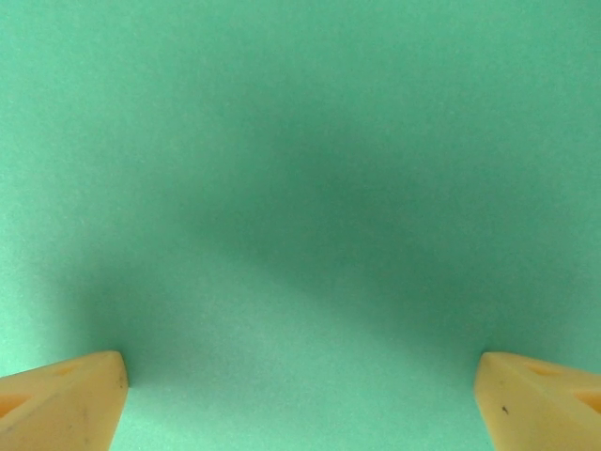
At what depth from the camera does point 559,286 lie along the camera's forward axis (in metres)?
0.083

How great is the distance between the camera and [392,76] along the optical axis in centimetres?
6.8

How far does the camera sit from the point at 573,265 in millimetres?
82

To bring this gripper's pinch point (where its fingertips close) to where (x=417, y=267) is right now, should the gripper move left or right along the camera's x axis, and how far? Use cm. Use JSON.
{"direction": "right", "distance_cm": 2.5}

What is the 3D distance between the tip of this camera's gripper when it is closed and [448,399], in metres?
0.039

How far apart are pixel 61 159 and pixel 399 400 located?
0.097 meters

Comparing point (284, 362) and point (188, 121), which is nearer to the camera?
point (188, 121)

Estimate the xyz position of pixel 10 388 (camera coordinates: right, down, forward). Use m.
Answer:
(-0.056, 0.031, 0.071)

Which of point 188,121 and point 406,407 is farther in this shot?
point 406,407

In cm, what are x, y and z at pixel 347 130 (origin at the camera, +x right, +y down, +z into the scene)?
(0.9, -1.9, 7.1)

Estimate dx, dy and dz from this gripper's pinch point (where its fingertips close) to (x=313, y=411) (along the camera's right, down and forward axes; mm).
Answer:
(3, 13, 4)

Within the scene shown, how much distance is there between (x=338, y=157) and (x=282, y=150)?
1.1 centimetres

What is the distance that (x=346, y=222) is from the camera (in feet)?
0.257

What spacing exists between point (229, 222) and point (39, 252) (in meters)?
0.044

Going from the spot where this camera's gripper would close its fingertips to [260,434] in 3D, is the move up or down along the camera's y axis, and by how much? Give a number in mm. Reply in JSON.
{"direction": "down", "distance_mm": 21}

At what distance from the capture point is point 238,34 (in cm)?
6.5

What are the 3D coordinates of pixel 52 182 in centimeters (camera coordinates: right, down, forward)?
(-5.2, -1.0, 7.6)

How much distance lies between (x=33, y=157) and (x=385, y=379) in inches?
3.71

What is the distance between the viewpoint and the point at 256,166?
74mm

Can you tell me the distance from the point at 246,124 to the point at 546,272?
73 mm

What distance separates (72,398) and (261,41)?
0.078 meters

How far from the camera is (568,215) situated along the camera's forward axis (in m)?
0.077

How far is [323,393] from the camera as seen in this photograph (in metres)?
0.095

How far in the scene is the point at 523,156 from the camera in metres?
0.073
